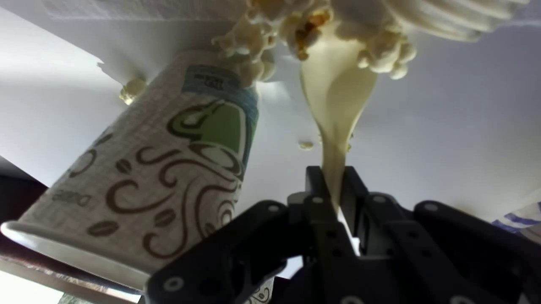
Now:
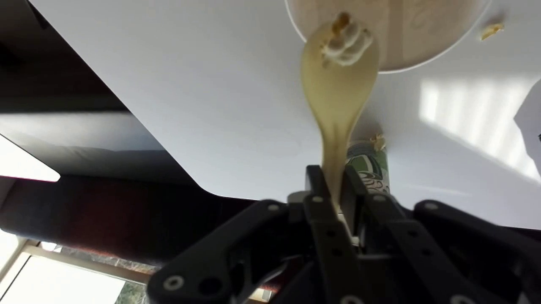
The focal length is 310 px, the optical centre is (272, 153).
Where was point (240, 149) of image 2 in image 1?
hidden
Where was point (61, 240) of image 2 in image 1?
out of view
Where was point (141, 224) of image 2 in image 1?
hidden
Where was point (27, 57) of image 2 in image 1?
out of view
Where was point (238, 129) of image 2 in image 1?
hidden
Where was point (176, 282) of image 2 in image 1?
on the gripper
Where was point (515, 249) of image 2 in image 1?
on the gripper
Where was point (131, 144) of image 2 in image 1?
hidden
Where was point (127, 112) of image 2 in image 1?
hidden
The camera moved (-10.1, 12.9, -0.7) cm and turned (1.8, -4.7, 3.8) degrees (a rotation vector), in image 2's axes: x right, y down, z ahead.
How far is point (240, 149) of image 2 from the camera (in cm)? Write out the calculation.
In image 1: hidden, so can't triangulate
Estimated depth ~ 49.3 cm
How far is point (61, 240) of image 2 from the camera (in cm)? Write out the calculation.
In image 1: out of view, so can't triangulate
Estimated depth ~ 137.3 cm
